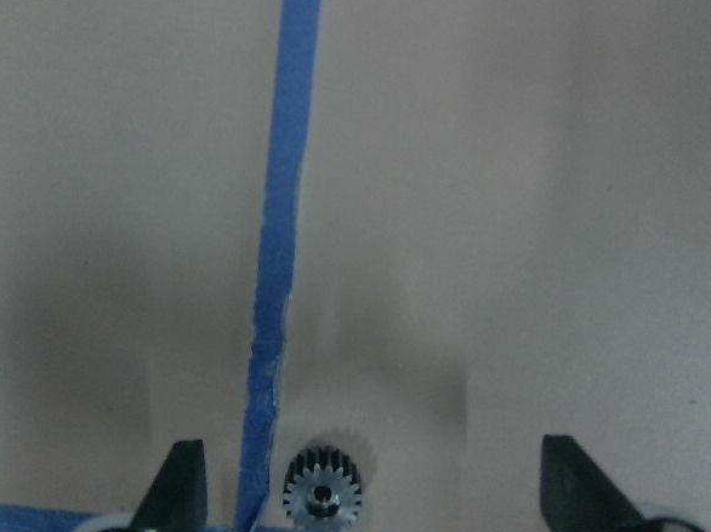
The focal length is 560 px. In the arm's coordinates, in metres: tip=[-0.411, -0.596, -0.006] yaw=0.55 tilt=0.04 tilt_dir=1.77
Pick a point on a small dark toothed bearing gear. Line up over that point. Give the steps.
Small dark toothed bearing gear: pixel (324, 490)
Going straight down, the gripper lands at: (368, 446)
Error right in the picture ~ -0.012 m
Error up in the picture ~ -0.010 m
Picture right, in the arm's axes = (cos(yaw), sin(yaw)) = (cos(0.55), sin(0.55)) = (0.853, 0.523)
Picture up, in the arm's axes = (-sin(yaw), cos(yaw)) = (-0.523, 0.853)
Move = error right * picture right + error up * picture up = -0.012 * (0.853, 0.523) + (-0.010) * (-0.523, 0.853) = (-0.005, -0.015) m
Goal = tip + move = (-0.411, -0.596) + (-0.005, -0.015) = (-0.416, -0.611) m
Length of the move = sqrt((-0.005)**2 + (-0.015)**2) = 0.016 m
Already lined up (within 0.02 m)? 0.016 < 0.02, so yes
